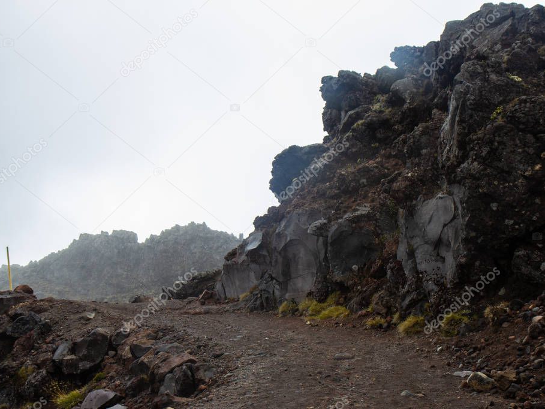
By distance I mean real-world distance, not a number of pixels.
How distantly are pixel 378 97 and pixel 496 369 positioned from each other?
24.9 m

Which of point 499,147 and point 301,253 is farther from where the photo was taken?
point 301,253

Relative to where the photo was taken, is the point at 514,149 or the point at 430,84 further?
the point at 430,84

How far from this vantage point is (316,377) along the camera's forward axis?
1035 centimetres

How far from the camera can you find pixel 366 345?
13.3m

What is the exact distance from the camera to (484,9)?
22564 mm

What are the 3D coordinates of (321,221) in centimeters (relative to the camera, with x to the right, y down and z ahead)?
(281, 99, 2199)

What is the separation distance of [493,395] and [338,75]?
2989 cm

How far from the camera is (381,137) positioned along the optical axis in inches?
1006

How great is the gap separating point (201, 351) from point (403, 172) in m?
12.0

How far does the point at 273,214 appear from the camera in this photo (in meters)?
29.1

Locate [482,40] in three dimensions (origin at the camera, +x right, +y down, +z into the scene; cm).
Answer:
(1136, -887, 2046)

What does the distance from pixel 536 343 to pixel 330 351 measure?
6179 millimetres

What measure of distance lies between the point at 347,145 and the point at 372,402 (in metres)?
21.3

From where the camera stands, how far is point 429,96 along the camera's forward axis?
23113mm

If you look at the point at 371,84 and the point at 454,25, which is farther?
the point at 371,84

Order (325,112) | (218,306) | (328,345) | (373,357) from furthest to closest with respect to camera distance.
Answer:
(325,112) → (218,306) → (328,345) → (373,357)

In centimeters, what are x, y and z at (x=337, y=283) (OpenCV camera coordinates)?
(344, 421, 2018)

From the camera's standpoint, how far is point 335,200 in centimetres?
2459

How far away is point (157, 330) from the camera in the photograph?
18.3 meters

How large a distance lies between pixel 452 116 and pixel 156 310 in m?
22.6

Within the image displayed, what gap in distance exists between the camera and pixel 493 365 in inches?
356

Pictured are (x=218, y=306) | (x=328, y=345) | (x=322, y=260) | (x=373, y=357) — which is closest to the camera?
(x=373, y=357)
